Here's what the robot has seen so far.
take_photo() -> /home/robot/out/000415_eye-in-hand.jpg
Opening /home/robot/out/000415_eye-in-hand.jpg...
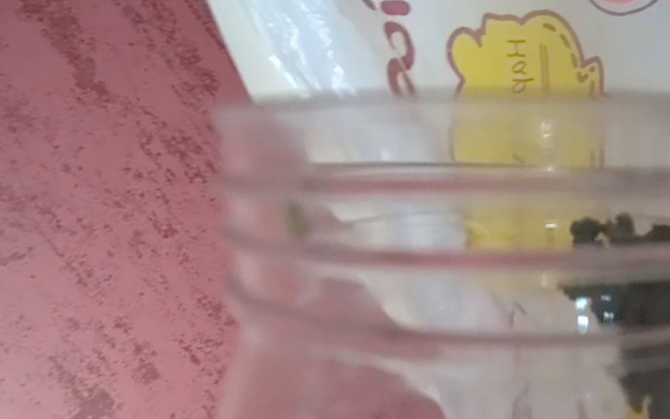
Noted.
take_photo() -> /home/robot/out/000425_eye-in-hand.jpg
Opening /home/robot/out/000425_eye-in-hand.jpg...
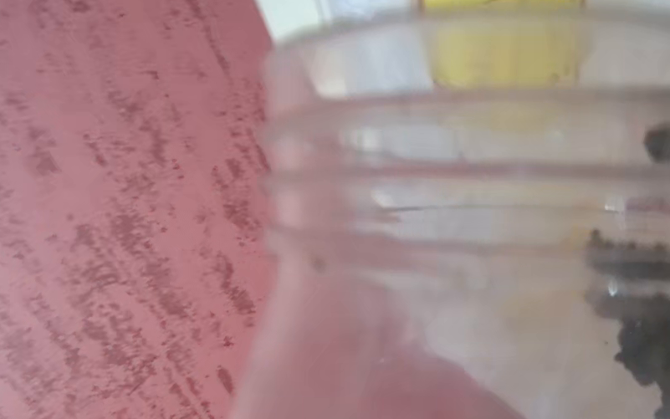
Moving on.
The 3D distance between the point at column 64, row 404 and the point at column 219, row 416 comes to 0.097 m.
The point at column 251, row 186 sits 0.463 m from the camera.
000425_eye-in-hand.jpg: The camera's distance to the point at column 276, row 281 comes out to 0.454 m.
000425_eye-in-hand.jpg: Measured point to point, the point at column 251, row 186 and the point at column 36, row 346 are 0.165 m apart.
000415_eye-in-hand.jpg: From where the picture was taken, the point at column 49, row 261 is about 0.426 m away.
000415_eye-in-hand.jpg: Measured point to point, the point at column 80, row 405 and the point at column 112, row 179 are 0.139 m apart.
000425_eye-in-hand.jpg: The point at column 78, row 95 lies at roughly 0.425 m from the camera.
